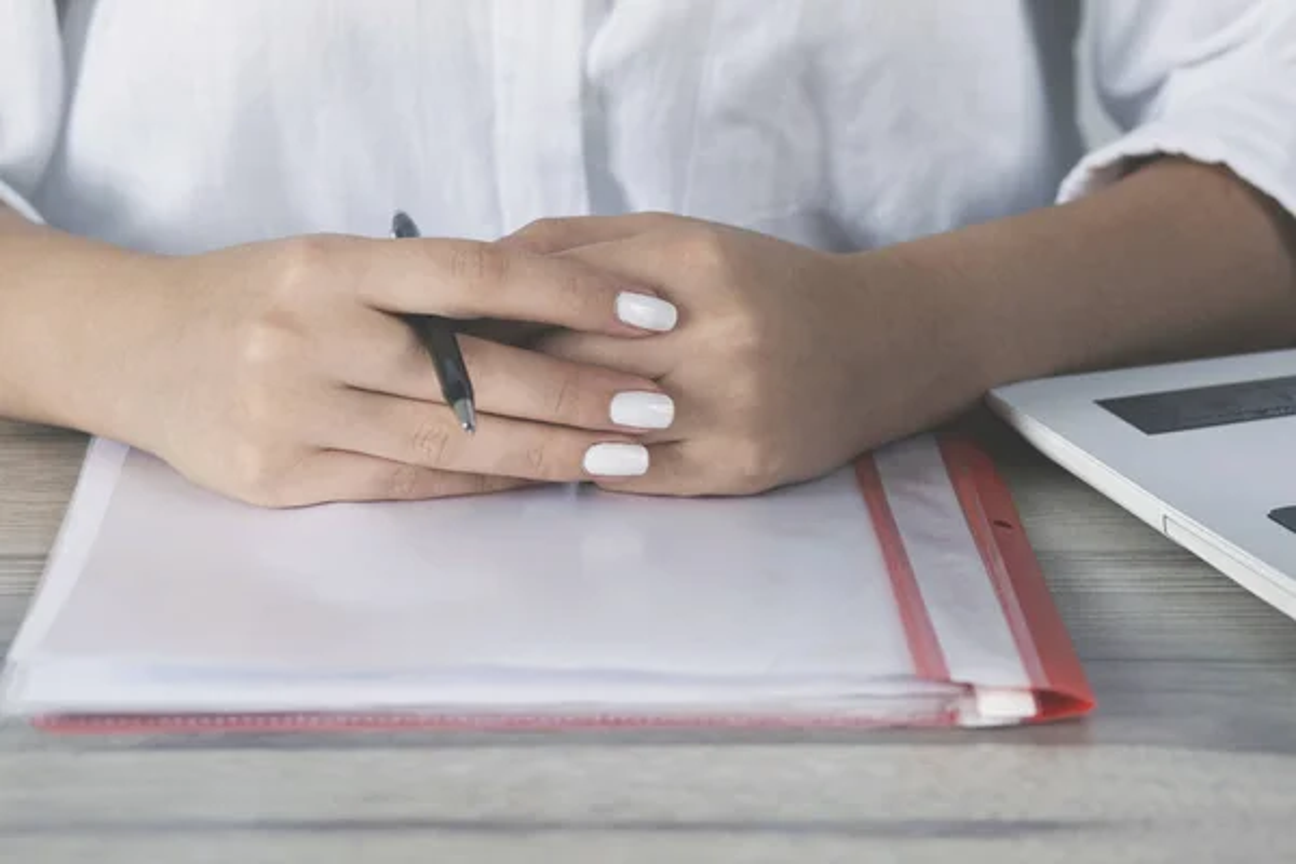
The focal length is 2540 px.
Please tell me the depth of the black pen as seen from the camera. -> About 78.8 centimetres from the camera.
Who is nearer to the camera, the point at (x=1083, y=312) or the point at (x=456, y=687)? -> The point at (x=456, y=687), by the look of it.
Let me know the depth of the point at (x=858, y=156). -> Approximately 105.9 centimetres.
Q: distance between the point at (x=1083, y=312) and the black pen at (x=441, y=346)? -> That's roughly 24.6 centimetres.
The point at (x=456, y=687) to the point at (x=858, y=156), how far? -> Best guess: 42.8 centimetres.
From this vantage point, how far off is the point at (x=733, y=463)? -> Its depth is about 81.2 centimetres.
